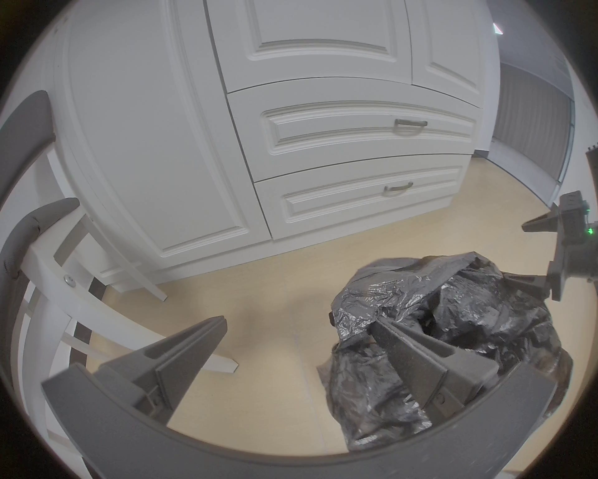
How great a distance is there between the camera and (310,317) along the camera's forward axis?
37.7 cm

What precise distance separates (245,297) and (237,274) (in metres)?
0.091

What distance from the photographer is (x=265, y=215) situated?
0.399 m

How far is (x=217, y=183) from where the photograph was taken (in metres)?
0.313

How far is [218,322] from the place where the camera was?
0.274ft

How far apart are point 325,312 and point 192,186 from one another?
42.7 centimetres

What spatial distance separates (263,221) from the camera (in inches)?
16.20

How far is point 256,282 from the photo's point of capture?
466 millimetres

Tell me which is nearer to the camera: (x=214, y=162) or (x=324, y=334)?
(x=214, y=162)

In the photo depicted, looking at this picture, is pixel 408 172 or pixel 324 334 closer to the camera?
pixel 324 334

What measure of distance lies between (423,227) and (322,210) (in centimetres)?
41.5

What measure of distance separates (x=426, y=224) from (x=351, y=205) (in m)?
0.360

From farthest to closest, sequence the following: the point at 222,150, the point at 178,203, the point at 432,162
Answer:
the point at 432,162
the point at 178,203
the point at 222,150

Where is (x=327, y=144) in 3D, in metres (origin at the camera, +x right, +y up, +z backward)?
(0.060, 0.201, -0.307)

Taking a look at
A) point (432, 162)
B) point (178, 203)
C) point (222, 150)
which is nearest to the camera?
point (222, 150)

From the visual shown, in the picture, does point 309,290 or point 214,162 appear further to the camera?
point 309,290

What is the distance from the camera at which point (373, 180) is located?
1.298 ft

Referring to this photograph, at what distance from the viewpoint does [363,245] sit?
50.4 centimetres

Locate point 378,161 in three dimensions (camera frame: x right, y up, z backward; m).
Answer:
(0.202, 0.197, -0.356)

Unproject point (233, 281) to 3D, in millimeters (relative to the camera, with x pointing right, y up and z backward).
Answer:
(-207, -130, -479)

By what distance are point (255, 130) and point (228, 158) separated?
0.249 feet

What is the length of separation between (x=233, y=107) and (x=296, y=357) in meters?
0.516

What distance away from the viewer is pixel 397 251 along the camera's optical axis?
0.464 metres
